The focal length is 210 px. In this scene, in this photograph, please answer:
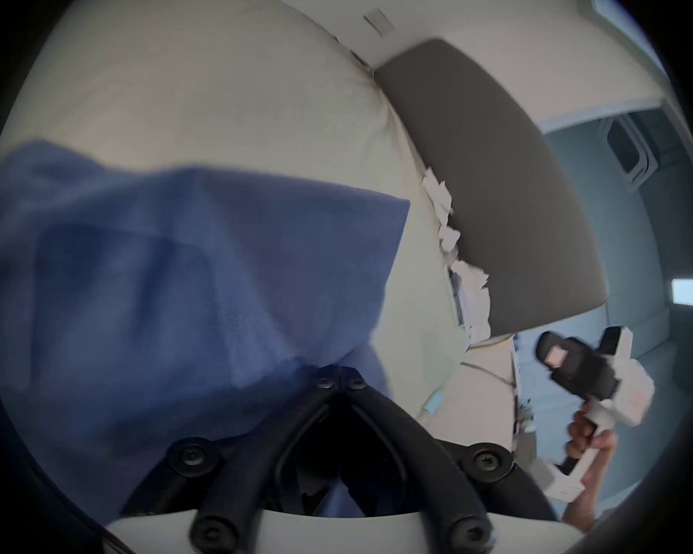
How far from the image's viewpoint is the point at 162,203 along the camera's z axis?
0.250 feet

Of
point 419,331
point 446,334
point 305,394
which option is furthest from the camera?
point 446,334

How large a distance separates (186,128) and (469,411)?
0.94 m

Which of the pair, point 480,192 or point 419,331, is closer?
point 419,331

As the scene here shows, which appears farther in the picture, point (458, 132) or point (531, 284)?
point (458, 132)

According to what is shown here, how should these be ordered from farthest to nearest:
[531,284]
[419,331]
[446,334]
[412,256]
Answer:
[531,284]
[446,334]
[412,256]
[419,331]

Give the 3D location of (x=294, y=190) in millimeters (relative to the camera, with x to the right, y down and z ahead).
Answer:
(-37, -63, 144)

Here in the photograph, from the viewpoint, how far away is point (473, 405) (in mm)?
594

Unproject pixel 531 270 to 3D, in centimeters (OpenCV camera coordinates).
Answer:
(54.3, -1.5, 48.0)

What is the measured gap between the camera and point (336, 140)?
23.6 centimetres

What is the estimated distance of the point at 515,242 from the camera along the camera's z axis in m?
0.51

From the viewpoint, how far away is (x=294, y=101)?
191mm

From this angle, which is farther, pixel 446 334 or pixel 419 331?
pixel 446 334

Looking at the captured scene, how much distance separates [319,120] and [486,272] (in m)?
0.61

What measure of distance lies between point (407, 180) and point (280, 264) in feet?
1.35

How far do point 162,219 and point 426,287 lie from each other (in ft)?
1.11

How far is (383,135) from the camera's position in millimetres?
413

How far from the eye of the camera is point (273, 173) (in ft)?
0.47

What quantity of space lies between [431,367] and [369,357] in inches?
6.29

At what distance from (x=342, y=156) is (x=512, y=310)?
2.059 feet

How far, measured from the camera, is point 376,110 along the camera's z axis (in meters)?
0.47

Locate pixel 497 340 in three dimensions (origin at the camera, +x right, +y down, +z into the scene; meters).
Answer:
(0.485, 0.204, 0.565)

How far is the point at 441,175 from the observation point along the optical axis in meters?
0.67
